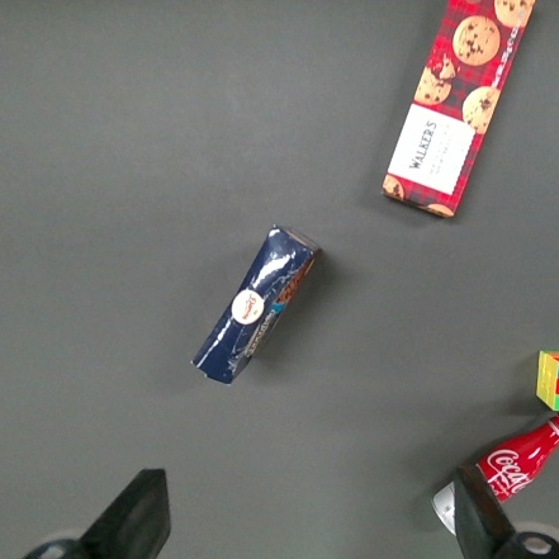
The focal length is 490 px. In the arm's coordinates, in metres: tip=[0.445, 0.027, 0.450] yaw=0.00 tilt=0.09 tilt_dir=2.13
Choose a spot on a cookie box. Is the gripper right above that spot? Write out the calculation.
Cookie box: pixel (450, 98)
Going straight down, the gripper lands at: (345, 327)
Offset right in the picture ≈ 0.101 m
Offset up in the picture ≈ 0.218 m
Picture right, in the arm's axes = (cos(yaw), sin(yaw)) = (cos(0.00), sin(0.00)) = (1.000, 0.000)
Picture up, in the arm's axes = (-sin(yaw), cos(yaw)) = (0.000, 1.000)
Move = offset right · picture right + offset up · picture up = 0.101 · (1.000, 0.000) + 0.218 · (0.000, 1.000) = (0.101, 0.218) m
Goal = tip + move = (0.445, 0.027) + (0.101, 0.218) = (0.546, 0.245) m
Length of the move = √(0.101² + 0.218²) = 0.240 m
Lined up (within 0.02 m)? 0.240 ≥ 0.02, so no
